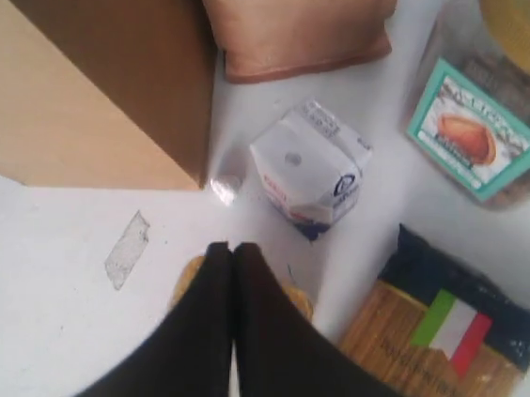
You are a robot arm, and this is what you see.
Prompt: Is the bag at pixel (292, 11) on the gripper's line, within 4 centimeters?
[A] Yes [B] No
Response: B

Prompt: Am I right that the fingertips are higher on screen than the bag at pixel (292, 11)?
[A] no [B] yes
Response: A

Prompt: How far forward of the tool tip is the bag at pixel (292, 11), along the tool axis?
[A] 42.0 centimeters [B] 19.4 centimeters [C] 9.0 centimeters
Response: B

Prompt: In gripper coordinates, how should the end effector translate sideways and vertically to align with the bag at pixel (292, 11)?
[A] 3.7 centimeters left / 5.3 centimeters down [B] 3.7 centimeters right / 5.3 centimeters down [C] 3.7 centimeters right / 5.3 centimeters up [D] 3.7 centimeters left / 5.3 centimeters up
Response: C

